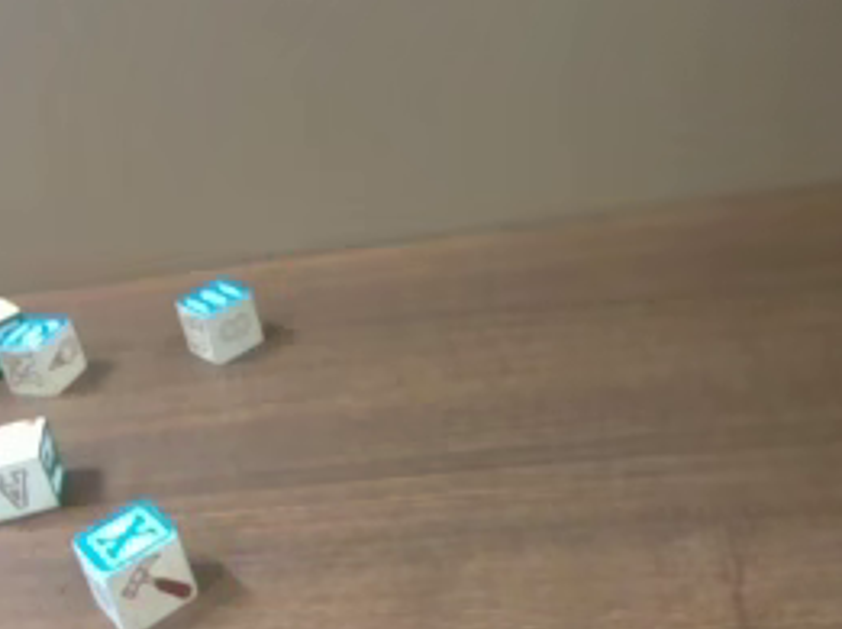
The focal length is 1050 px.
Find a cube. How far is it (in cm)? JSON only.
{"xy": [130, 549], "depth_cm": 36.1}
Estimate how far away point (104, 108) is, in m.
0.613
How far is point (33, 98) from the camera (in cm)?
61.3
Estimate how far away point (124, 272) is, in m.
0.660
